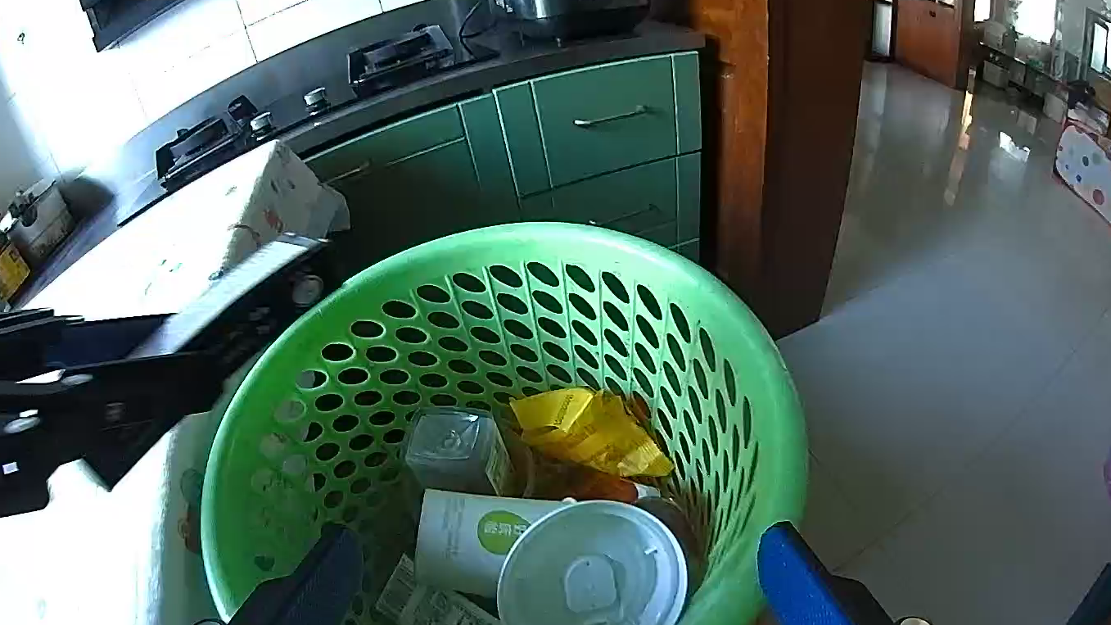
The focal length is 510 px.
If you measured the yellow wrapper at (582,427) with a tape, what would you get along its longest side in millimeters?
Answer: I'd guess 102mm.
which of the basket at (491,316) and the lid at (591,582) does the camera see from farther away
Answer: The more distant is the basket.
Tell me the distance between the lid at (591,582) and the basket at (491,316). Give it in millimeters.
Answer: It's about 174mm.
